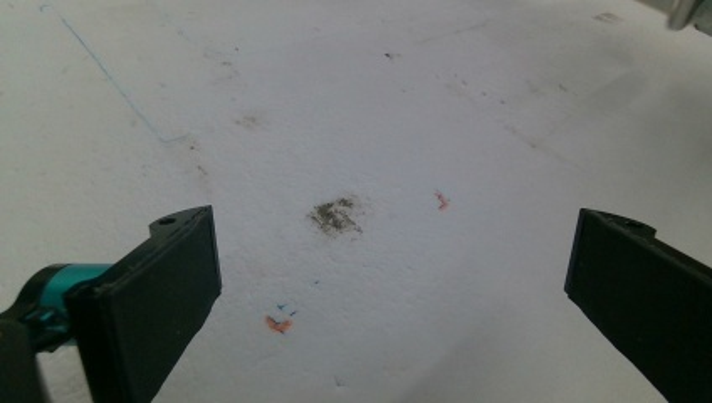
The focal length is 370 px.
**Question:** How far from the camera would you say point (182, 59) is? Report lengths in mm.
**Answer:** About 218mm.

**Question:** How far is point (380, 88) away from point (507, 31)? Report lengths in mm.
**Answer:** About 195mm.

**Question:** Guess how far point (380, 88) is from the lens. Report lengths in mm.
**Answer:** About 240mm.

